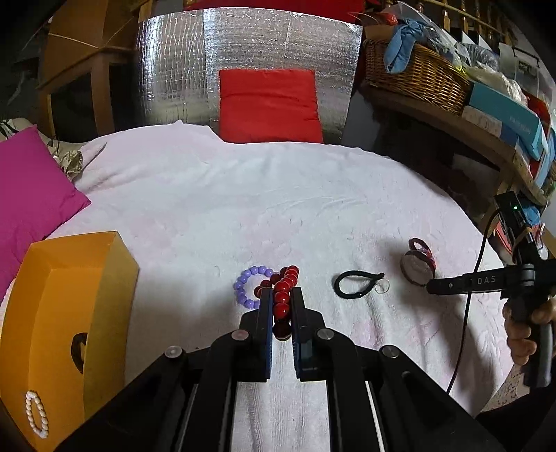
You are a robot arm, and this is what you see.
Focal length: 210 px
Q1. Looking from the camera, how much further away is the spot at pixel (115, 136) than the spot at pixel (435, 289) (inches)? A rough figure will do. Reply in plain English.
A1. Close to 10 in.

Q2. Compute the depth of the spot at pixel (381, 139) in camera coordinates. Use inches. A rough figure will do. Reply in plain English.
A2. Looks like 39 in.

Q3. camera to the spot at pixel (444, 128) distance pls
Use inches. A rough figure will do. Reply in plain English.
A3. Its depth is about 17 in.

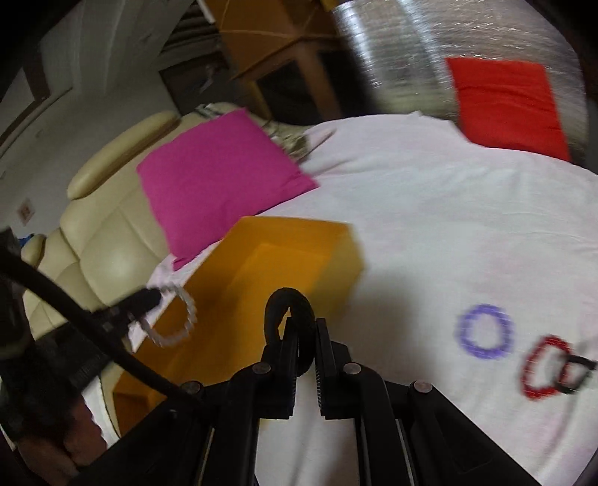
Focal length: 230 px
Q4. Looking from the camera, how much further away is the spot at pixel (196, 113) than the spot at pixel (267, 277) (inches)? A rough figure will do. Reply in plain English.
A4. Close to 17 in.

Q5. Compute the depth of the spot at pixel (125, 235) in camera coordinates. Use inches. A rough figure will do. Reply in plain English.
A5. Looks like 20 in.

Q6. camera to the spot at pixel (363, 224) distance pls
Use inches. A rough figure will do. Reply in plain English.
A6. Its depth is about 13 in.

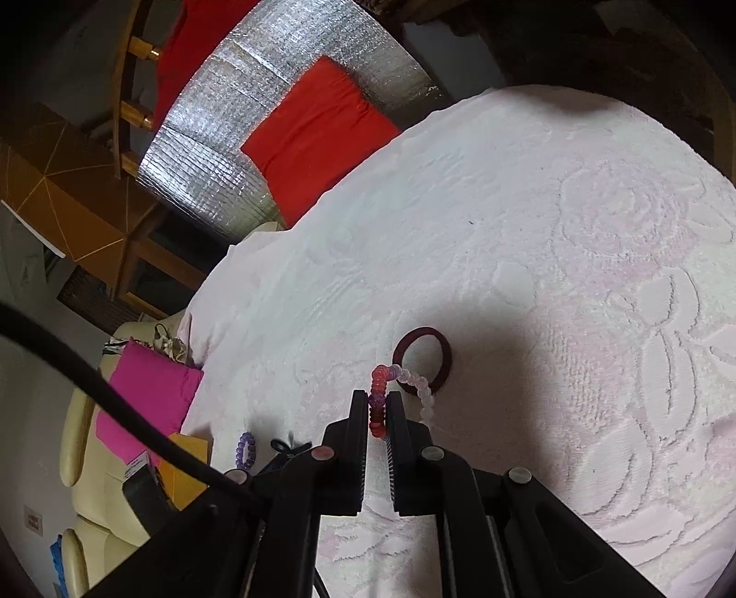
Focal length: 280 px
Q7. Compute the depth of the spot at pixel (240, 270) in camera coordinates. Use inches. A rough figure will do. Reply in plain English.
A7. Looks like 25 in.

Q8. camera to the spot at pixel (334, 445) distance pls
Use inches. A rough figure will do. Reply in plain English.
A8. Its depth is about 4 in.

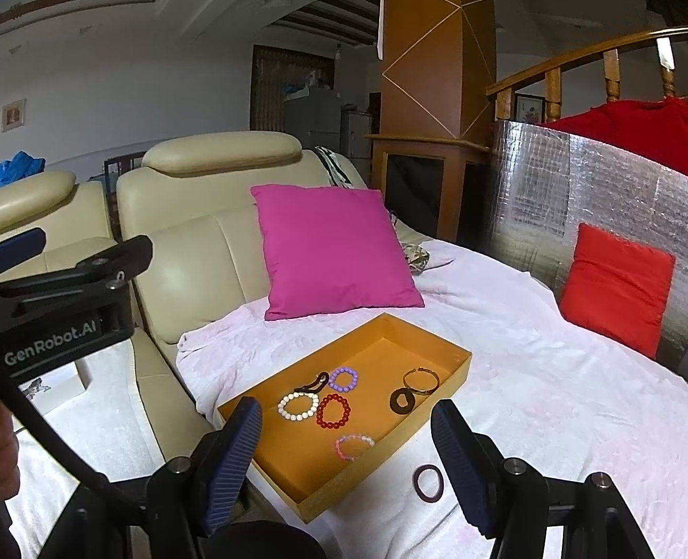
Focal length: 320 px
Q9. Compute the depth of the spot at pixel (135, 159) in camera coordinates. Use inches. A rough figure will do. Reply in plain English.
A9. Looks like 79 in.

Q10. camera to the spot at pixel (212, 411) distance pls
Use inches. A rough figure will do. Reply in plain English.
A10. Its depth is about 20 in.

